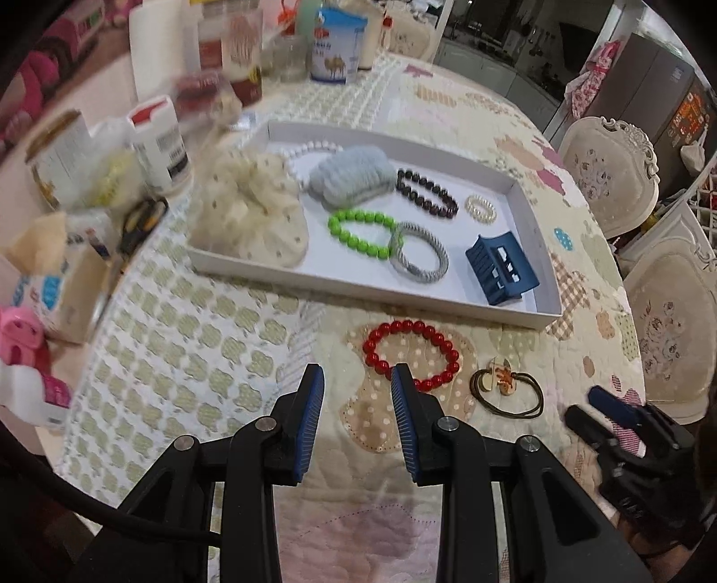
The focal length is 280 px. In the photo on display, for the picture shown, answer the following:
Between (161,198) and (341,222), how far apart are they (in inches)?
8.06

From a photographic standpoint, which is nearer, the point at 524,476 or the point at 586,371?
the point at 524,476

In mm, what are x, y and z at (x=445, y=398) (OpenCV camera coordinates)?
(67, 75, 196)

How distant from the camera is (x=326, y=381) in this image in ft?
0.619

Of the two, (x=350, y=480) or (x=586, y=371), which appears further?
(x=586, y=371)

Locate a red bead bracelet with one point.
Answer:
(413,353)

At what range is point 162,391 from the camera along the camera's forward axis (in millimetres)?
161

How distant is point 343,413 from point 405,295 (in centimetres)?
9.4

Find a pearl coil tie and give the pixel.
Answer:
(480, 206)

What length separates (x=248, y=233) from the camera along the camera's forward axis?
0.200 metres

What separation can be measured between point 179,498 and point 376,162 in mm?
283

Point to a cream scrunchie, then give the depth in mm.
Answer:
(255, 211), 202 mm

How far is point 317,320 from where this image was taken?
0.684 feet

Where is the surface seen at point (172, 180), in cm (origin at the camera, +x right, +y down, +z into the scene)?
(-20.6, -13.3, 23.2)

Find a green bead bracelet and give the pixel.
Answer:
(358, 233)

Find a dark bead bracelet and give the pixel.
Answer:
(425, 192)

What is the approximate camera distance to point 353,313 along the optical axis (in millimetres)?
215

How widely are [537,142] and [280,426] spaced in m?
0.766

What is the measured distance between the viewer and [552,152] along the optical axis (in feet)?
1.617

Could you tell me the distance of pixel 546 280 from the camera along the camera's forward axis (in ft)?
0.793

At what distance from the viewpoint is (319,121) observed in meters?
0.342

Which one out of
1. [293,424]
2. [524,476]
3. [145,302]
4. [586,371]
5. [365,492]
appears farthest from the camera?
[586,371]

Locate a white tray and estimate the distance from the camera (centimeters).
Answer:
(544, 264), 24.9 centimeters
